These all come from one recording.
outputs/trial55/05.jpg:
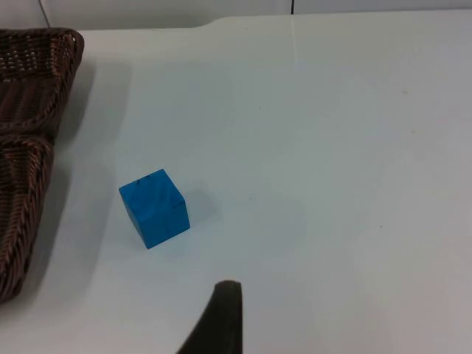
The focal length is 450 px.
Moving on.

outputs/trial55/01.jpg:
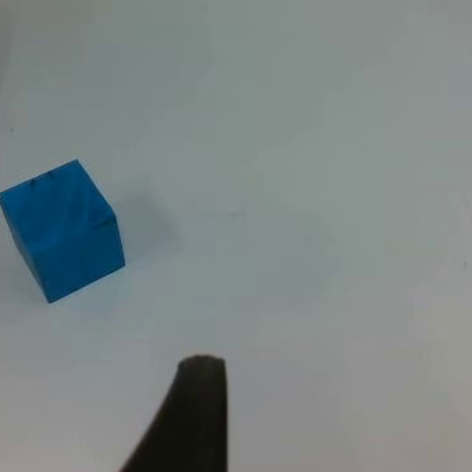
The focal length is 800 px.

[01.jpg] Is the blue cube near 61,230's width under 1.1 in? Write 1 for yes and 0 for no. 0
